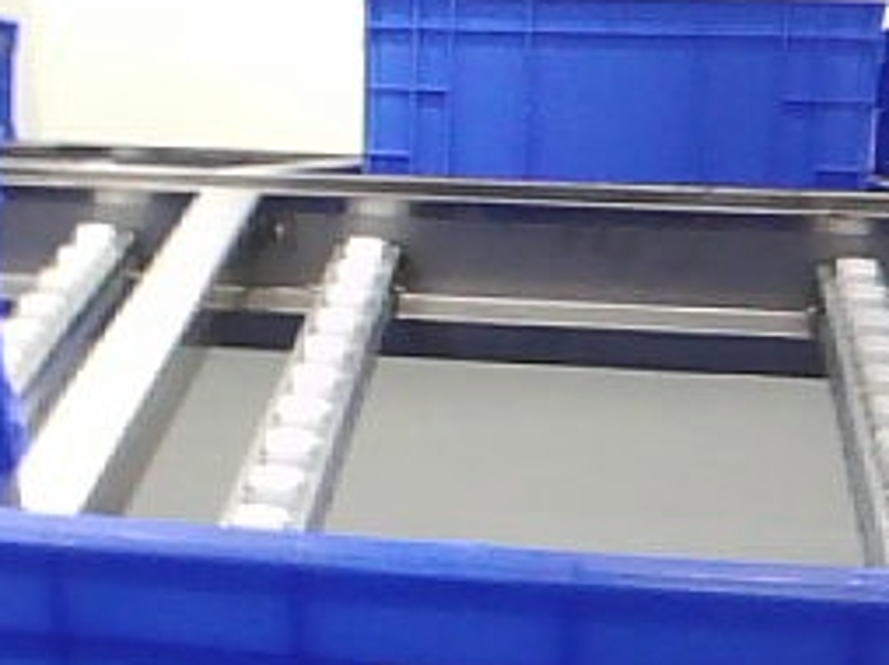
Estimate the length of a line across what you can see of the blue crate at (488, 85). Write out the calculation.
True span ≈ 42.4 cm
Edges: (370, 84), (874, 93)
Apparent span = √((874 − 370)² + (93 − 84)²) = 504 px
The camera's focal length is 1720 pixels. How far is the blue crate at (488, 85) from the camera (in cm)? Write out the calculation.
Distance = focal length × true span ÷ apparent span = 1720 × 42.4 ÷ 504 = 144.7 cm
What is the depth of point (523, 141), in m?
1.50
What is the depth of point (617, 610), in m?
0.42
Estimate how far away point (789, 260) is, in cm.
109.5
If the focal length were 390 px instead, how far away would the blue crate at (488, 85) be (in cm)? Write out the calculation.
Distance = focal length × true span ÷ apparent span = 390 × 42.4 ÷ 504 = 32.8 cm
